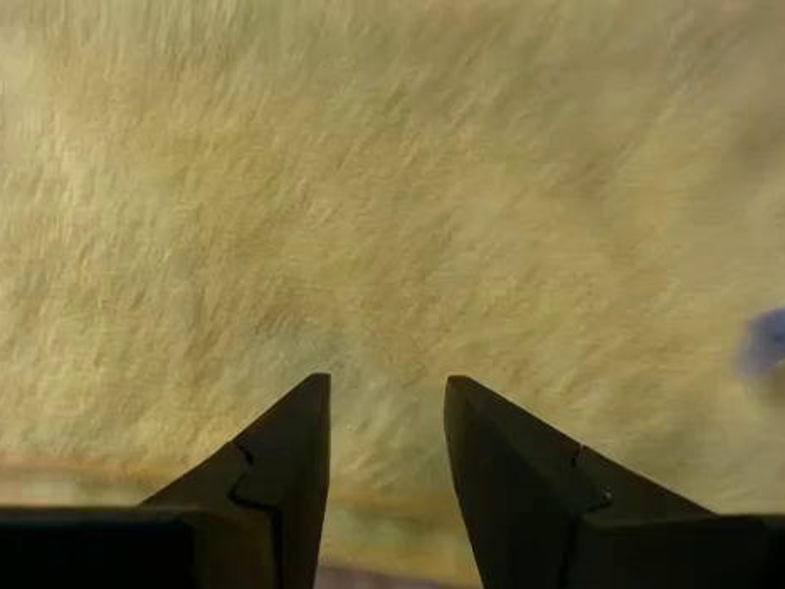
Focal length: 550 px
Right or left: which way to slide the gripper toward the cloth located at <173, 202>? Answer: left
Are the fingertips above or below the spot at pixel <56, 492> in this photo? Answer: above
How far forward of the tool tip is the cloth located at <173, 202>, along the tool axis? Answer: approximately 4.7 centimeters
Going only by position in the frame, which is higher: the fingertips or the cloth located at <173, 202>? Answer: the cloth located at <173, 202>
